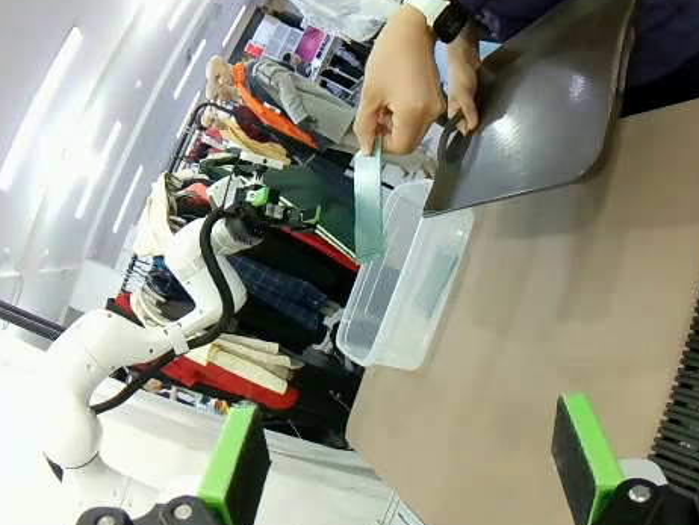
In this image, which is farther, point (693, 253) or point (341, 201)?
point (341, 201)

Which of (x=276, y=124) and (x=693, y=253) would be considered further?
(x=276, y=124)

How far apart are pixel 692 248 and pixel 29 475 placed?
1.385m

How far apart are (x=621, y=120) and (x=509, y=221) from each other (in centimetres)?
24.2

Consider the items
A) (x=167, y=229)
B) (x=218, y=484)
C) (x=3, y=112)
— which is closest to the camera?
(x=218, y=484)

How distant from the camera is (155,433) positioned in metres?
1.860

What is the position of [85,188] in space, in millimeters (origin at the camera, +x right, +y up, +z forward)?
(-2026, 554, 3838)

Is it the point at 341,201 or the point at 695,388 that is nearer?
the point at 695,388

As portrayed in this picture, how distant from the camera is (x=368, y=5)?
212.0 centimetres

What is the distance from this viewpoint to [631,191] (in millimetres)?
577

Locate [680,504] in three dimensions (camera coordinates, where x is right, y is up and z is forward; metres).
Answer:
(0.061, -0.046, 0.083)

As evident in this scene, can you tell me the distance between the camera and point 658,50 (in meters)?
0.557

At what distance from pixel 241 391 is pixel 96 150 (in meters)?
2.685

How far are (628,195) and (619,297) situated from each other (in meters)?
0.127

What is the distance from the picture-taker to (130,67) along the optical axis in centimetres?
378.2

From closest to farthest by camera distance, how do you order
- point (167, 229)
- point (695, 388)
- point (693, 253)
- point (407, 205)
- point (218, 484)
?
point (218, 484)
point (695, 388)
point (693, 253)
point (407, 205)
point (167, 229)

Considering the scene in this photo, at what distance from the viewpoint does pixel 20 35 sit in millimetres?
2304

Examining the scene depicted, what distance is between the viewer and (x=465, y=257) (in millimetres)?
907

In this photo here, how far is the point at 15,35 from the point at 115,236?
259.6 centimetres

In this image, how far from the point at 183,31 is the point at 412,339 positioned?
453.1cm

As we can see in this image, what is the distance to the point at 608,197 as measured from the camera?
611 mm

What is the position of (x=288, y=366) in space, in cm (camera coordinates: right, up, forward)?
(-22.6, -38.0, 197.0)

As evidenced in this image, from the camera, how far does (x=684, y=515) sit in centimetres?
8.1
